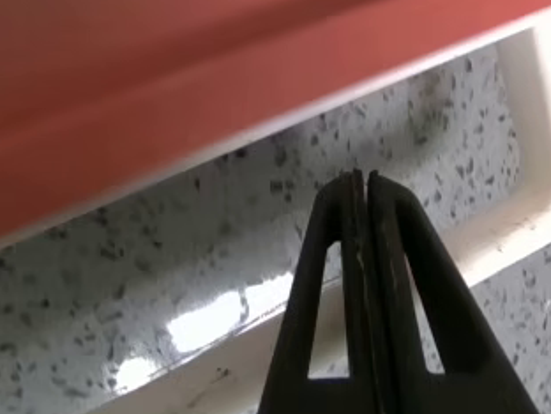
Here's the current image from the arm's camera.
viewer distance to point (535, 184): 12 centimetres
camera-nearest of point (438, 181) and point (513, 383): Point (513, 383)
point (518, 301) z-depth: 18 centimetres
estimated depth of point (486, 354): 8 centimetres
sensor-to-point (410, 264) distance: 11 centimetres
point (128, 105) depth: 6 centimetres
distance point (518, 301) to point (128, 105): 15 centimetres
